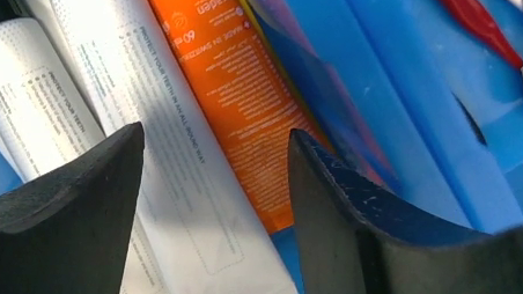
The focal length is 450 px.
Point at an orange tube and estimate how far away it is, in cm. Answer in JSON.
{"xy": [249, 105], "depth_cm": 17.0}
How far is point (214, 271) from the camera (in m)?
0.18
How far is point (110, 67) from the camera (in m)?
0.16
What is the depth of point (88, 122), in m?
0.17
